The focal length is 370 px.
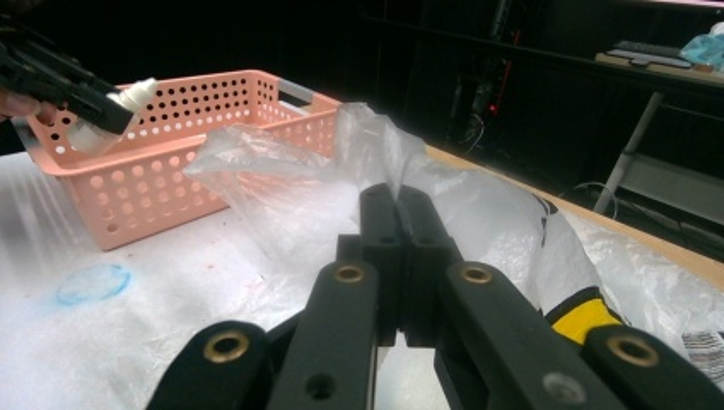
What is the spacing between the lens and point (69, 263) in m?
0.306

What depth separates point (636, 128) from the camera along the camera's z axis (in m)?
1.337

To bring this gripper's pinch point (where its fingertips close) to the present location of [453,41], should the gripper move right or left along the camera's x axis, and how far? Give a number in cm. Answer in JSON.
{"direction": "right", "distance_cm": 27.8}

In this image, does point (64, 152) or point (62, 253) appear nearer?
point (62, 253)

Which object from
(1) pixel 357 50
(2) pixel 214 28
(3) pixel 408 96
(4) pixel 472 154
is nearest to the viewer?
(2) pixel 214 28

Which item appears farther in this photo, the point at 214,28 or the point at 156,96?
the point at 214,28

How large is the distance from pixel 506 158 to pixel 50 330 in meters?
1.916

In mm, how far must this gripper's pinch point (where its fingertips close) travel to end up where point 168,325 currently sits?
222

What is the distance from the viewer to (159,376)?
9.00 inches

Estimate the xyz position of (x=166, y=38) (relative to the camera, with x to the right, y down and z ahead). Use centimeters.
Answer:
(-47.6, -40.7, 90.2)

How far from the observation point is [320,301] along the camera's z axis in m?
0.063

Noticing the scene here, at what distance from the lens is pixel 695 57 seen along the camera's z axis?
993mm

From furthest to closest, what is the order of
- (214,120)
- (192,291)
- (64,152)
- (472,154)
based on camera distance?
(472,154), (214,120), (64,152), (192,291)

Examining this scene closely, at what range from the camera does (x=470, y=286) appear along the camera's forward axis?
0.068 meters

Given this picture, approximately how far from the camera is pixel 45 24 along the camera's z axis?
0.728 meters

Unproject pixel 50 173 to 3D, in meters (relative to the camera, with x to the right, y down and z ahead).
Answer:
(-0.223, -0.023, 0.265)

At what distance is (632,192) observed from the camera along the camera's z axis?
1446mm

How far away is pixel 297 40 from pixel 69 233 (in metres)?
1.025

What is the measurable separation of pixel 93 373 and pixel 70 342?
0.034m

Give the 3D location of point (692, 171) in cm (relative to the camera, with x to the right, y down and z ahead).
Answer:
(116.5, -11.7, 129.6)

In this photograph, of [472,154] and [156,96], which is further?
[472,154]

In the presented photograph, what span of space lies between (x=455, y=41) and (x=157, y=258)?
1.102m

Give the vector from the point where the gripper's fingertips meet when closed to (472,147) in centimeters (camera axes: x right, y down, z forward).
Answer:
(57.1, -30.5, 183.0)

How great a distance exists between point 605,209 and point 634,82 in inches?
29.50

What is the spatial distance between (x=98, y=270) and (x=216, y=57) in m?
0.870

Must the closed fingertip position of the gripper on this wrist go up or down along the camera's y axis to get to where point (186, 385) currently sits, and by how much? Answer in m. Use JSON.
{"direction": "down", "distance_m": 0.017}

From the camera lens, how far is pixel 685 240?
142.5 centimetres
